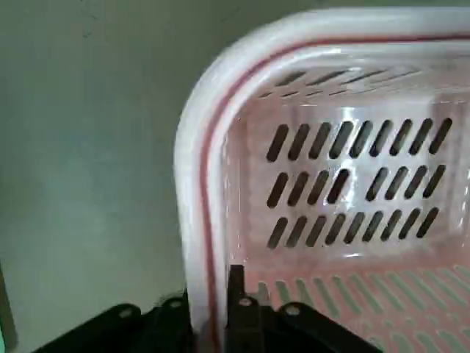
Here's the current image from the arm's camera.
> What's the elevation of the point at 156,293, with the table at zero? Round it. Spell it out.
Zero inches.
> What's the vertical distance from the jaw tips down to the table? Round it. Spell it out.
Five inches.
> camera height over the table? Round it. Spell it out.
Ten inches.
